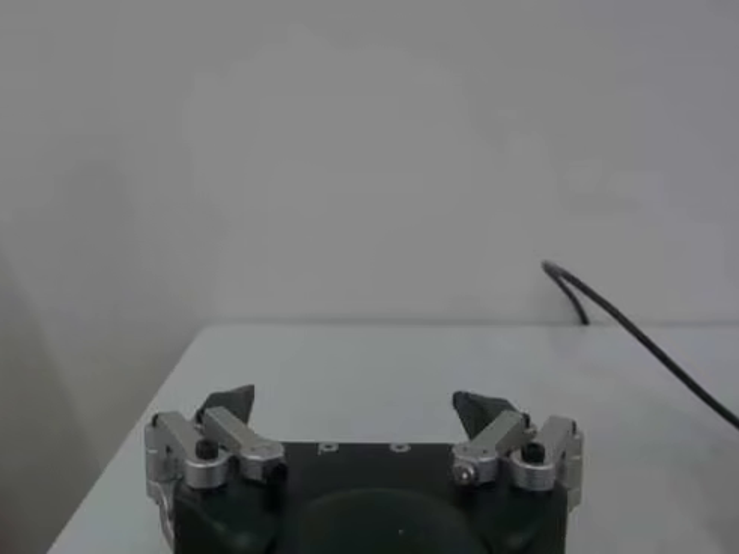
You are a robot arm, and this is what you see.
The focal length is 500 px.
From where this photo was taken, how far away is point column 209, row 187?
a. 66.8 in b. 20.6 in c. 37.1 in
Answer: b
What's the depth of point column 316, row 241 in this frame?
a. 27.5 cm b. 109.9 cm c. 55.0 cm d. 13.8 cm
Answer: c
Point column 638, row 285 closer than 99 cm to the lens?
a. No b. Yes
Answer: b
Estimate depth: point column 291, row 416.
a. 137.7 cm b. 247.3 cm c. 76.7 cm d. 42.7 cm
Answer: d
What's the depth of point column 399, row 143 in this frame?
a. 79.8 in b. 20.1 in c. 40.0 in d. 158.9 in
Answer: b
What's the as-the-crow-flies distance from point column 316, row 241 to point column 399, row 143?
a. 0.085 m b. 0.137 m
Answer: b
